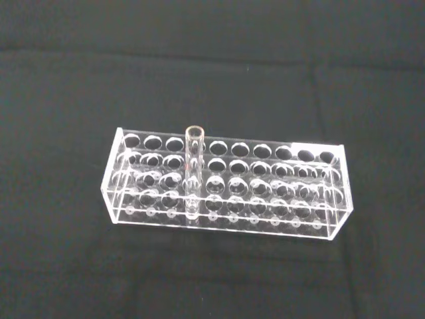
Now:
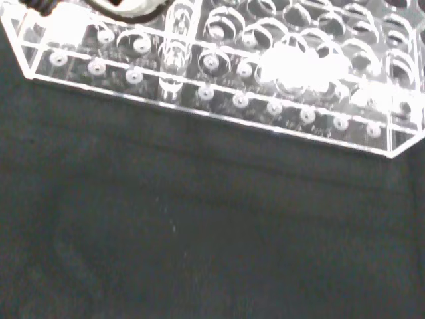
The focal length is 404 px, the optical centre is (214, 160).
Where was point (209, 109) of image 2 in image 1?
[216, 226]
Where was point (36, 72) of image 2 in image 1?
[118, 219]
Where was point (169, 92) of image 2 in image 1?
[191, 220]
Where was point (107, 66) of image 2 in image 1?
[156, 212]
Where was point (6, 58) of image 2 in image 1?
[102, 214]
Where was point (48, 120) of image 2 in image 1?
[127, 245]
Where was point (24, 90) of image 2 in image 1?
[113, 230]
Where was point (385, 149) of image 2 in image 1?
[326, 236]
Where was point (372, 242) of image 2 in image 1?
[323, 295]
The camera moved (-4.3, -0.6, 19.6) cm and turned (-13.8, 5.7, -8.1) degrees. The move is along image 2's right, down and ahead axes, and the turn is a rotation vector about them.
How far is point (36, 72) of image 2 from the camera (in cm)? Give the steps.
In image 1: (118, 219)
Lens distortion: small
With the camera's turn undone = (118, 219) rotated by (13.8, -5.7, 8.1) degrees = (74, 104)
Shift in x = 74 − 36 = 38 px
Pixels from centre = 74 − 214 = -140 px
Depth = (focal length × move right − pixels from centre × move ahead) ÷ shift = (404 × (-4.3) − (-140) × 19.6) ÷ 38 = (-1737.2 − (-2744)) ÷ 38 = 1006.8 ÷ 38 = 26.5 cm
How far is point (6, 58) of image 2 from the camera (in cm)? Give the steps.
In image 1: (102, 214)
Lens distortion: small
With the camera's turn undone = (102, 214) rotated by (13.8, -5.7, 8.1) degrees = (57, 97)
Shift in x = 57 − 6 = 51 px
Pixels from centre = 57 − 214 = -157 px
Depth = (focal length × move right − pixels from centre × move ahead) ÷ shift = (404 × (-4.3) − (-157) × 19.6) ÷ 51 = (-1737.2 − (-3077.2)) ÷ 51 = 1340 ÷ 51 = 26.3 cm
